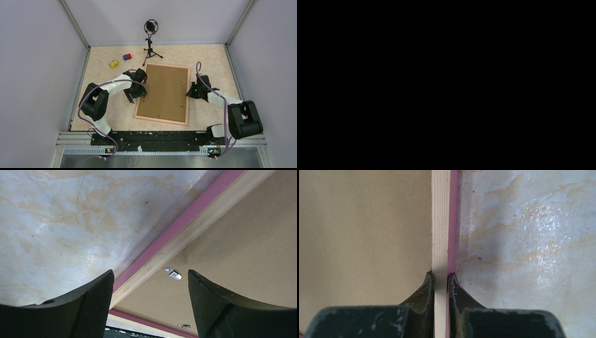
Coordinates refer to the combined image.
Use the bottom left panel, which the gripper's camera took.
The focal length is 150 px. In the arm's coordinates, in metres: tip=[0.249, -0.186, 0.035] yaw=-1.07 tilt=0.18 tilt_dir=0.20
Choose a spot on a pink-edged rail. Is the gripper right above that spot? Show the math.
Pink-edged rail: at (182, 237)
Spot straight below the gripper: (150, 272)
Offset right in the image ≈ 0.025 m
Offset up in the image ≈ 0.043 m
Image right, in the arm's axes = (cos(yaw), sin(yaw)) = (cos(-1.07), sin(-1.07)) = (0.480, -0.877)
Image up, in the arm's axes = (-sin(yaw), cos(yaw)) = (0.877, 0.480)
Move = offset right × image right + offset up × image up = 0.025 × (0.480, -0.877) + 0.043 × (0.877, 0.480) = (0.050, -0.001) m
Goal = tip + move = (0.249, -0.186) + (0.050, -0.001) = (0.299, -0.187) m
Length of the move = √(0.050² + (-0.001)²) = 0.050 m
Lined up (within 0.02 m)? 0.050 ≥ 0.02, so no
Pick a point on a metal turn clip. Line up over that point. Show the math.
Metal turn clip: at (173, 273)
Spot straight below the gripper: (150, 272)
Offset right in the image ≈ 0.029 m
Offset up in the image ≈ -0.026 m
Image right, in the arm's axes = (cos(yaw), sin(yaw)) = (cos(-1.07), sin(-1.07)) = (0.480, -0.877)
Image up, in the arm's axes = (-sin(yaw), cos(yaw)) = (0.877, 0.480)
Move = offset right × image right + offset up × image up = 0.029 × (0.480, -0.877) + (-0.026) × (0.877, 0.480) = (-0.009, -0.038) m
Goal = tip + move = (0.249, -0.186) + (-0.009, -0.038) = (0.240, -0.224) m
Length of the move = √((-0.009)² + (-0.038)²) = 0.039 m
Lined up before moving (within 0.02 m)? 0.039 ≥ 0.02, so no
